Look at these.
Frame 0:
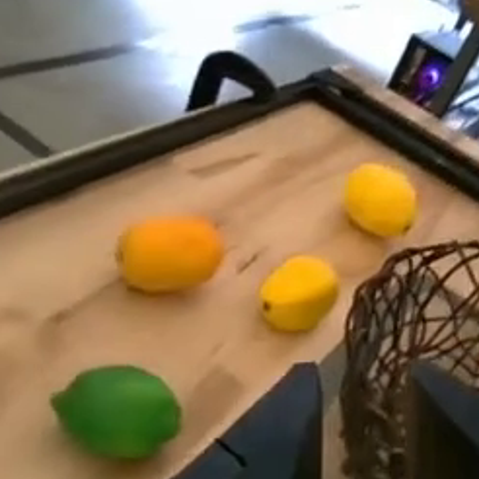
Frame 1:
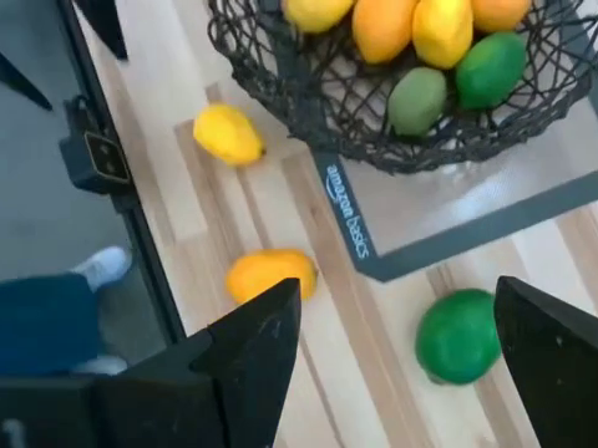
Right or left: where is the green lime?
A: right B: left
A

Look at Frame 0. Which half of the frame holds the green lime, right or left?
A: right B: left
B

